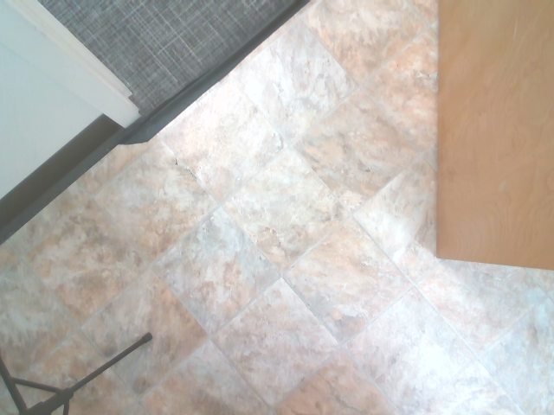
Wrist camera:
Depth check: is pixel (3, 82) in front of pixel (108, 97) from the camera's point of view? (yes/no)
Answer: Yes.
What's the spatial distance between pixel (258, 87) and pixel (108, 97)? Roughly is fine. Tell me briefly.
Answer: Straight-line distance, pixel (258, 87) to pixel (108, 97): 12 inches.
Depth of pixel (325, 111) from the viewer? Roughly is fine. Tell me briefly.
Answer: The estimated depth of pixel (325, 111) from the camera is 43 inches.
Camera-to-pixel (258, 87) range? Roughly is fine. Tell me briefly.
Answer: Along the camera's viewing axis, pixel (258, 87) is 43 inches out.
